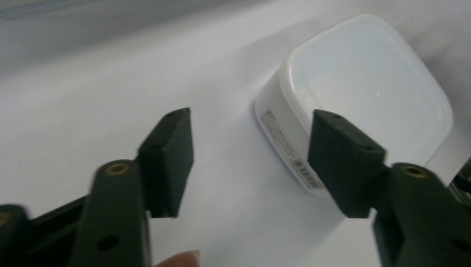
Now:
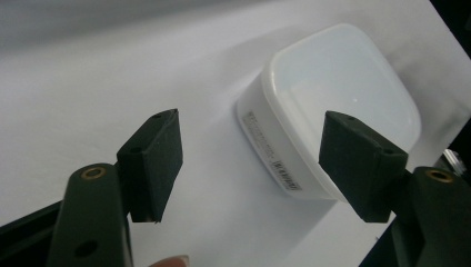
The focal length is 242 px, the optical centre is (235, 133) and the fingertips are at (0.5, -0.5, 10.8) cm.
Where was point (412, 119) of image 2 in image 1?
[443, 111]
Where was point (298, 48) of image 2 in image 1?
[316, 43]
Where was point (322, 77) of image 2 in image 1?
[342, 71]
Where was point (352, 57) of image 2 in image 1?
[374, 48]
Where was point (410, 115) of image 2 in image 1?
[440, 106]
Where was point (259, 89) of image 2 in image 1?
[277, 87]
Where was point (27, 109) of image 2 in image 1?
[55, 116]
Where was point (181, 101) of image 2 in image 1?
[199, 102]
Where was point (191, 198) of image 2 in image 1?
[209, 196]
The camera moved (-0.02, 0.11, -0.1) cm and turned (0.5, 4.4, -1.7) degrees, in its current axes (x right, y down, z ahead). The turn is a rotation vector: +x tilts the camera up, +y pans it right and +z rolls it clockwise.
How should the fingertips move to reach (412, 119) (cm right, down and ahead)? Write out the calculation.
Match in image 1: (443, 111)
Lens distortion: small
With the camera's turn undone = (443, 111) rotated by (-0.5, -4.4, 1.7) degrees = (413, 120)
Parallax in x = 413 - 412 = 1 px, too small to triangulate
Depth by eye ~ 19.3 cm
Right of the camera ~ 14.3 cm
Down from the camera ~ -1.1 cm
Offset = (right, down, depth) - fingertips = (14.3, -1.1, 19.3) - (0.5, -0.5, 10.8) = (13.8, -0.6, 8.5) cm
If I closed now, would that point be between the fingertips? no
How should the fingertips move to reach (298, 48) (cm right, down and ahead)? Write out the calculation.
Match in image 1: (316, 43)
Lens distortion: small
With the camera's turn undone = (316, 43) rotated by (-0.5, -4.4, 1.7) degrees = (298, 50)
Parallax in y = 50 - 48 = 2 px, too small to triangulate
Depth by eye ~ 15.8 cm
Right of the camera = (x - centre x) * depth / focal length = (298 - 235) * 15.8 / 242 = 4.1 cm
Down from the camera = (y - centre y) * depth / focal length = (48 - 133) * 15.8 / 242 = -5.5 cm
Offset = (right, down, depth) - fingertips = (4.1, -5.5, 15.8) - (0.5, -0.5, 10.8) = (3.6, -5.0, 5.0) cm
If I closed now, would that point be between the fingertips? no
